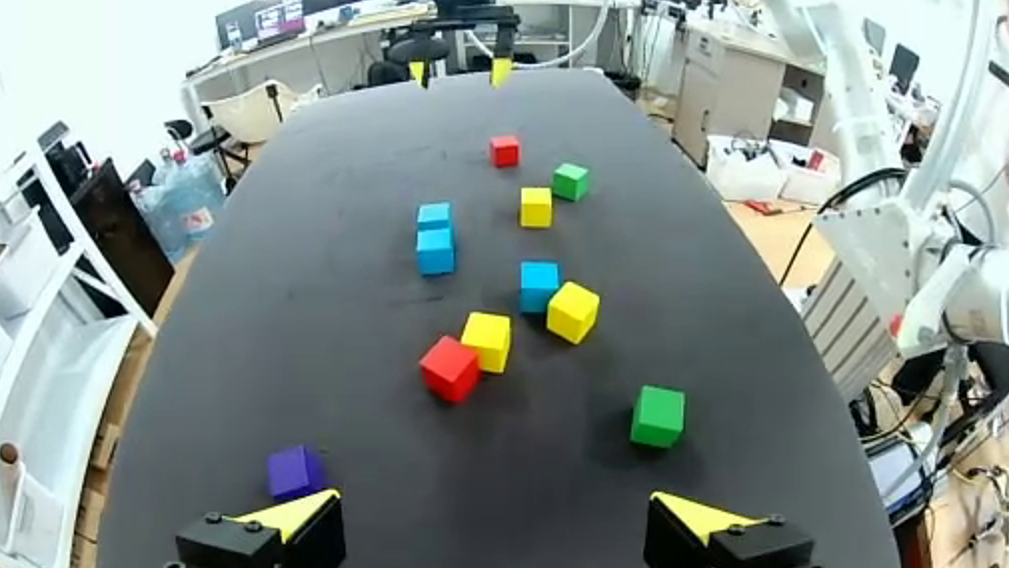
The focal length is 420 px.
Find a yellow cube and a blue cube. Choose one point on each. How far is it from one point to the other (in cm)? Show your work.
Yellow cube: pixel (574, 307), depth ≈ 31.6 cm
Blue cube: pixel (542, 277), depth ≈ 33.7 cm
Gap across the image ≈ 3.4 cm
Depth gap = 33.7 - 31.6 = 2.1 cm
Total distance = √(gap across the image² + depth gap²) = √(3.4² + 2.1²) = 4.0 cm
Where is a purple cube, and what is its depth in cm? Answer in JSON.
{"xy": [298, 475], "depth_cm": 24.3}
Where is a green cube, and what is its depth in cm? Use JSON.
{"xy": [662, 407], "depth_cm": 26.2}
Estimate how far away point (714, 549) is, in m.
0.071
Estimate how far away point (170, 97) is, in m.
1.723
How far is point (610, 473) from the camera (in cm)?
26.6
